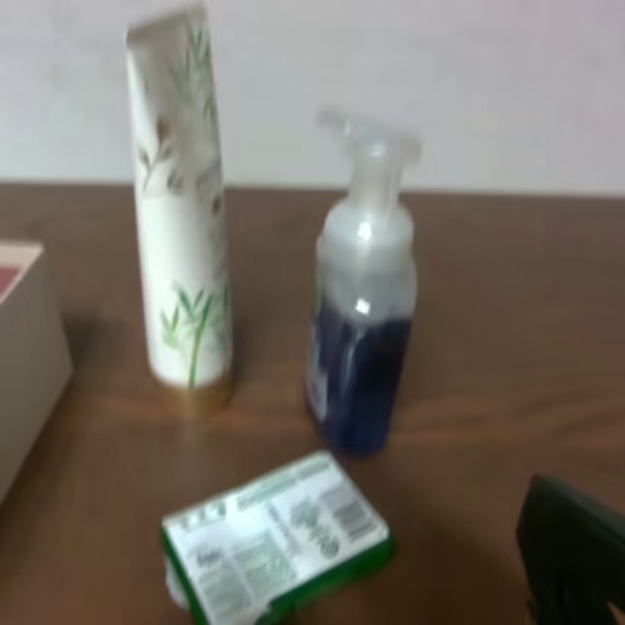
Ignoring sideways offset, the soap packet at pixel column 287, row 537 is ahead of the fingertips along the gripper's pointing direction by 4.1 in.
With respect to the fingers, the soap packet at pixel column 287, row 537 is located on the right.
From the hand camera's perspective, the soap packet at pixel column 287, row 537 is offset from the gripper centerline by 4.5 in down.
